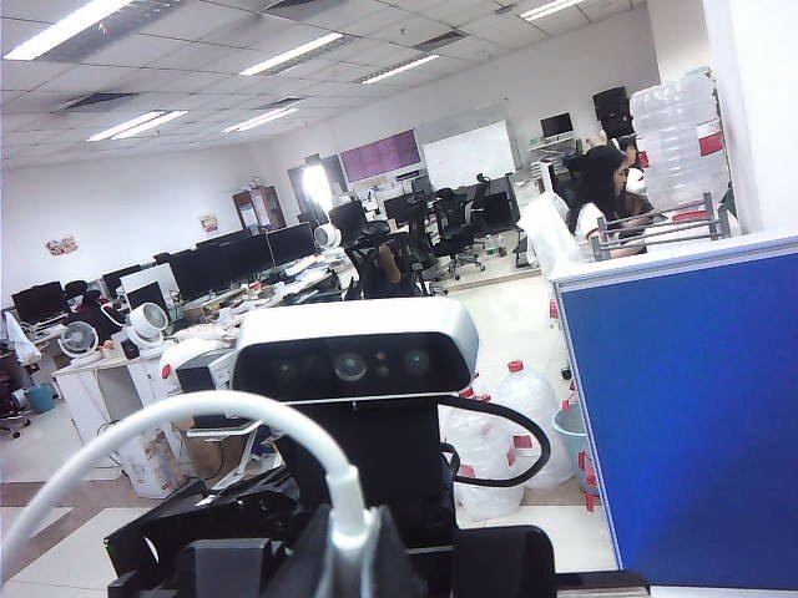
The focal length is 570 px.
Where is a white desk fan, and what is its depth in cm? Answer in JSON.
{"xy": [79, 341], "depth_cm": 320.6}
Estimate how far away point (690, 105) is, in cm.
157.0
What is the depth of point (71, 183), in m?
5.111
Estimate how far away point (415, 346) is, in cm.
16.7
